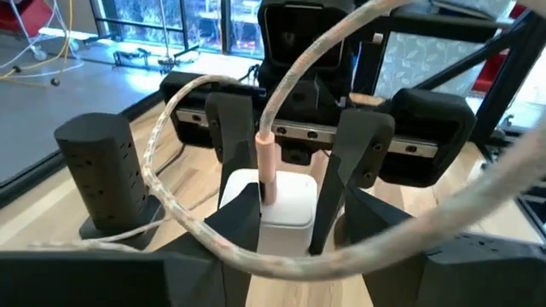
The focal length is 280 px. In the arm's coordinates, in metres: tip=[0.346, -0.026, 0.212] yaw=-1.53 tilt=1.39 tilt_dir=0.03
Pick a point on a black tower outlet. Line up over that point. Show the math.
Black tower outlet: pixel (94, 137)
Where the gripper would land: (301, 204)
Offset right in the image ≈ -0.186 m
Offset up in the image ≈ 0.157 m
Image right, in the arm's axes = (cos(yaw), sin(yaw)) = (cos(-1.53), sin(-1.53)) = (0.041, -0.999)
Image up, in the arm's axes = (-sin(yaw), cos(yaw)) = (0.999, 0.041)
Move = offset right · image right + offset up · image up = -0.186 · (0.041, -0.999) + 0.157 · (0.999, 0.041) = (0.149, 0.192) m
Goal = tip + move = (0.346, -0.026) + (0.149, 0.192) = (0.495, 0.166) m
Length of the move = √(0.149² + 0.192²) = 0.243 m
Lined up to begin with (within 0.02 m)? 0.243 ≥ 0.02, so no
